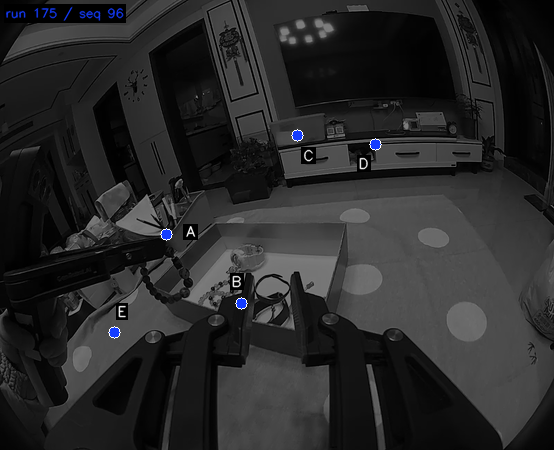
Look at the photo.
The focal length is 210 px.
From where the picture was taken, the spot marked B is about 9.2 cm away.
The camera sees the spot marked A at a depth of 50.8 cm.
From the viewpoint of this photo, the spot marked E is 30.6 cm away.
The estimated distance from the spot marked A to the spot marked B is 49.3 cm.
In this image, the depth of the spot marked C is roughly 170.6 cm.
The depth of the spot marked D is 155.9 cm.
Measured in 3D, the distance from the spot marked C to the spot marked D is 66.7 cm.
